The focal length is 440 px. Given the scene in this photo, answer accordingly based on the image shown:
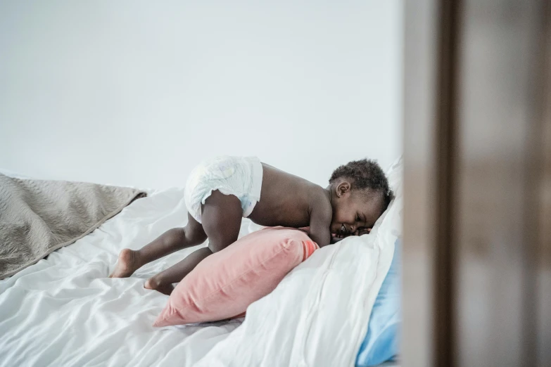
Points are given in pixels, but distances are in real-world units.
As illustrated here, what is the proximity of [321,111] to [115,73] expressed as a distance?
1.21 metres

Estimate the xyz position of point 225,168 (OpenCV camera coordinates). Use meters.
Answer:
(-0.14, -0.04, 1.27)

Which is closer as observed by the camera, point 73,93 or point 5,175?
point 5,175

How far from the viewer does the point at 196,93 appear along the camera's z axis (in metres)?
2.31

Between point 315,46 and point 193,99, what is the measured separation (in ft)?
2.29

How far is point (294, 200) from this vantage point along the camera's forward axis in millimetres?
1315

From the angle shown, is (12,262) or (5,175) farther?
(5,175)

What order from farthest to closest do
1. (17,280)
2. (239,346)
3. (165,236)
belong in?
1. (165,236)
2. (17,280)
3. (239,346)

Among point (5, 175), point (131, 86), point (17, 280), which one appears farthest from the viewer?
point (131, 86)

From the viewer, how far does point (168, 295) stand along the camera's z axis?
1144 millimetres

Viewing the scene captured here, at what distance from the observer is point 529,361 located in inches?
8.1

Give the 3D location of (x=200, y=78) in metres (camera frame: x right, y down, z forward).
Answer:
(-0.39, -0.55, 2.29)

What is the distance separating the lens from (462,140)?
21 centimetres

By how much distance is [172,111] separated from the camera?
2.36m

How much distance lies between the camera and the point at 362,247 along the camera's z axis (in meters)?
0.84

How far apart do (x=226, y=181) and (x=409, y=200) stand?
1.04 meters

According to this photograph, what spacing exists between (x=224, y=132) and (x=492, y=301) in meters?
2.11

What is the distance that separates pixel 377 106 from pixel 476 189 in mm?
1789

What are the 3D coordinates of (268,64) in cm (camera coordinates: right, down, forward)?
(-3, -58, 214)

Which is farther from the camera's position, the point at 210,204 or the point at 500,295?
the point at 210,204

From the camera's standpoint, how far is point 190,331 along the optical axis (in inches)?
35.3

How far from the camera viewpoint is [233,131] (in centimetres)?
224

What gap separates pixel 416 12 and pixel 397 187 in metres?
1.06
